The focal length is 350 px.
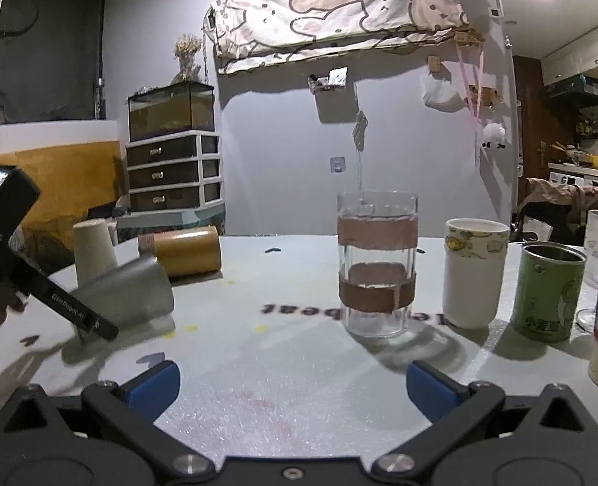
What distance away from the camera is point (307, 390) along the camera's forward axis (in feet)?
0.837

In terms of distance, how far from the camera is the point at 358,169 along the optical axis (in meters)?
1.298

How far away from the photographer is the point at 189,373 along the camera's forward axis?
0.925 feet

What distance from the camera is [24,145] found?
1007 millimetres

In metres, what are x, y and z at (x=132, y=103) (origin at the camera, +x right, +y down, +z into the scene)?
(-0.686, -0.596, 1.266)

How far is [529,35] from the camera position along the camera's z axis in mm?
2048

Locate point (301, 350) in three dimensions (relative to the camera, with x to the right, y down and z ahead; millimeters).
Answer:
(3, 99, 312)

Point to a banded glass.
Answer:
[377,262]

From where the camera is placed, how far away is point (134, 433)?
6.0 centimetres

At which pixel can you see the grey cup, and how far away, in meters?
[128, 291], 0.328 meters

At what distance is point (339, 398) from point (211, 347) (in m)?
0.145

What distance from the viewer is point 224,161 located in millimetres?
1433

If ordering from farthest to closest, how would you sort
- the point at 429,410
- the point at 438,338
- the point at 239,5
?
1. the point at 239,5
2. the point at 438,338
3. the point at 429,410

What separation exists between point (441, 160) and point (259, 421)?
1.202 metres

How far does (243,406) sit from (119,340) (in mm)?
188

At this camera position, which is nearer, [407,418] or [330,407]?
[407,418]

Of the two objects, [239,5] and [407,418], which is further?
[239,5]

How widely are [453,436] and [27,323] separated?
52.9cm

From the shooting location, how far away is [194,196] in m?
1.255
